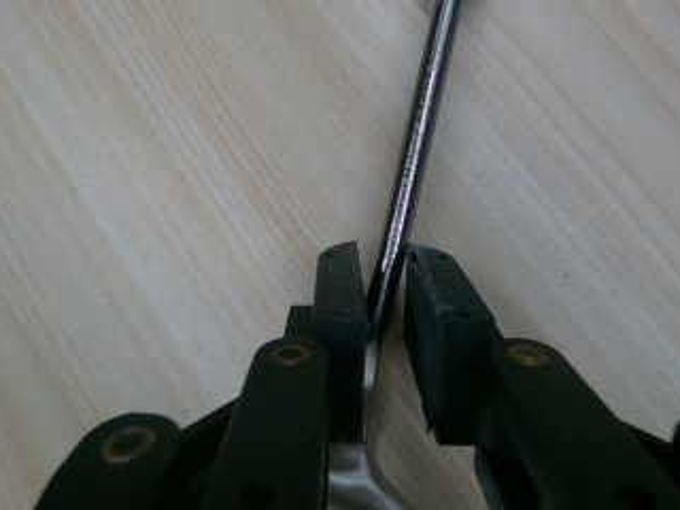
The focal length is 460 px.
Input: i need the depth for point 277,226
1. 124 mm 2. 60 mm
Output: 1
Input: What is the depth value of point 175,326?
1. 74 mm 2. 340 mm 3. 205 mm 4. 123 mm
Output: 4
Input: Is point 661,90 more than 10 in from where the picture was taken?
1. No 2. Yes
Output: 1
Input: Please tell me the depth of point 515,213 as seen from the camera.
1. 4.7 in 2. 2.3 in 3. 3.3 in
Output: 1
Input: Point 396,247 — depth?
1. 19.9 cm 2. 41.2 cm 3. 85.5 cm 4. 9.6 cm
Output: 4
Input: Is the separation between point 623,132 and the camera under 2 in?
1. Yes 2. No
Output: 2
